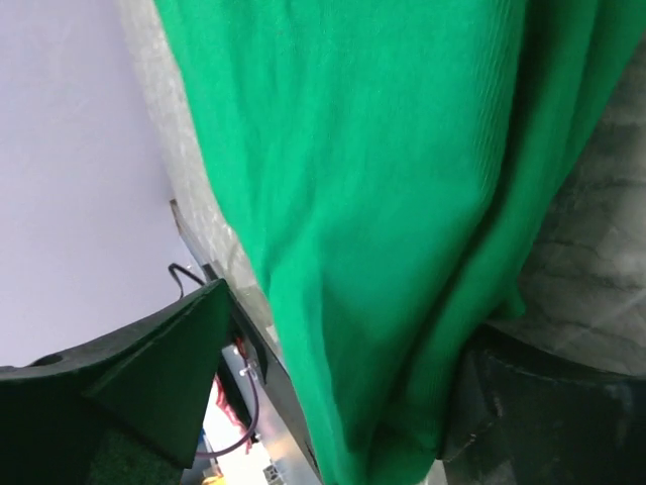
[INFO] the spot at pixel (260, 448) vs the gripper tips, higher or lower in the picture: lower
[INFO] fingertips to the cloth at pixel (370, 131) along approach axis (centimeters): 0.8
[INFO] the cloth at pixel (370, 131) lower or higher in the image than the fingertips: higher
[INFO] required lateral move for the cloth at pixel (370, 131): right
